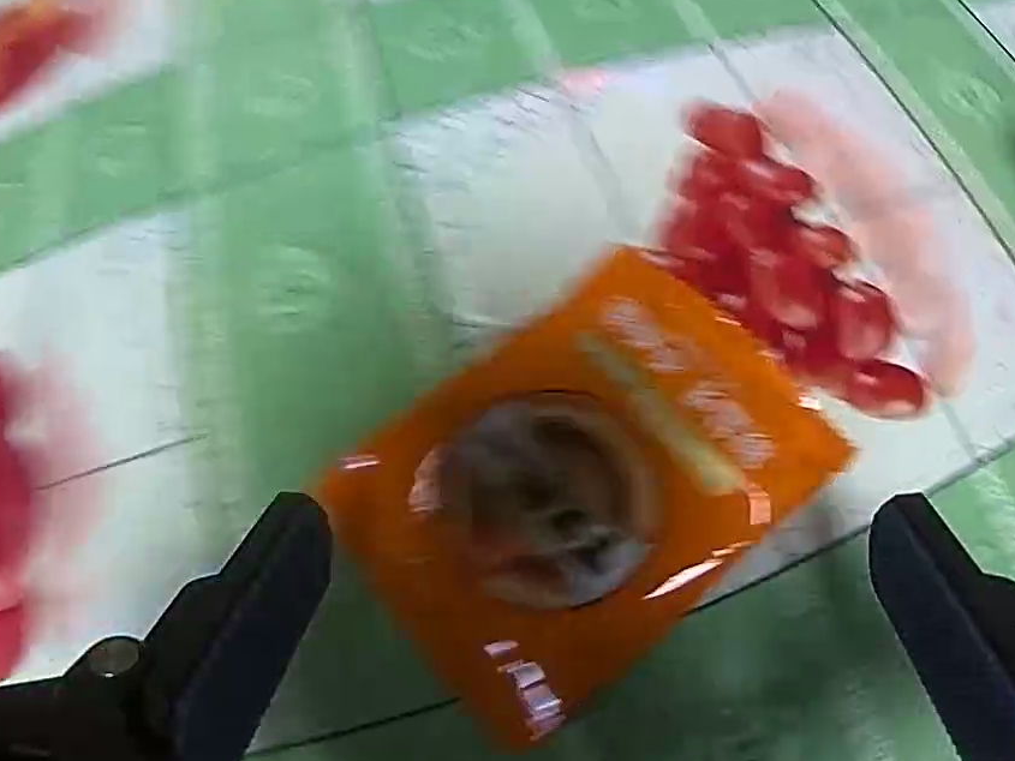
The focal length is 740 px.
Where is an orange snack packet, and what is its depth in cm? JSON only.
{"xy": [569, 492], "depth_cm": 13.2}
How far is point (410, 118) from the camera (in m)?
0.19
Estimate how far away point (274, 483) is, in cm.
13.8
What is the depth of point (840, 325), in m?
0.16
